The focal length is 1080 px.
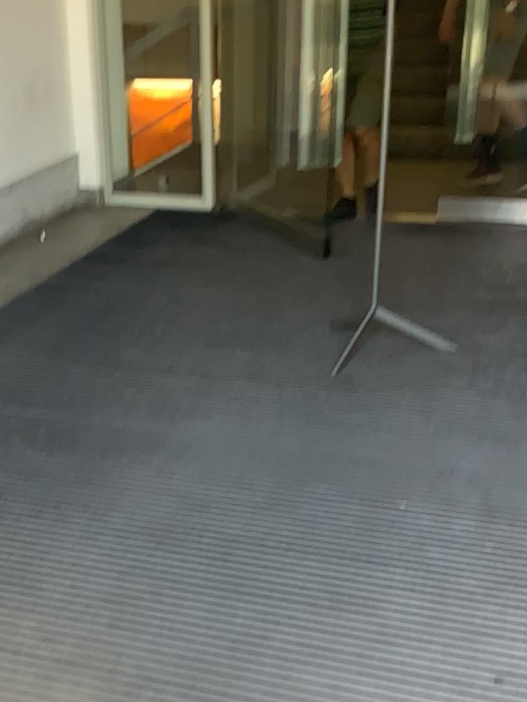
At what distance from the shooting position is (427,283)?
15.4ft

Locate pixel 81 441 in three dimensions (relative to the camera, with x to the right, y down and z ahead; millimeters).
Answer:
(-560, 277, 3284)

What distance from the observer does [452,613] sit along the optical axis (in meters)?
2.47

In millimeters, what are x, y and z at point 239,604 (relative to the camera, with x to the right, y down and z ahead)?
(-56, 589, 2486)

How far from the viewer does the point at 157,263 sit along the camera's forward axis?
16.4ft

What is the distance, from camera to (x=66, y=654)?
7.46 ft

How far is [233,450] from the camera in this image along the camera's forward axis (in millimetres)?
3225

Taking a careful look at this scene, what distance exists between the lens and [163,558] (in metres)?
2.67

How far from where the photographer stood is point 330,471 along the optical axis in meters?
3.11

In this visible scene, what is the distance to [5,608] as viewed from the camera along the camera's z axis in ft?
8.00

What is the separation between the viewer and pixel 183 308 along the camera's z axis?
4415 millimetres

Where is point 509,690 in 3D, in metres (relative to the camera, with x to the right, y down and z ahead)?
(0.50, 0.69, 2.20)
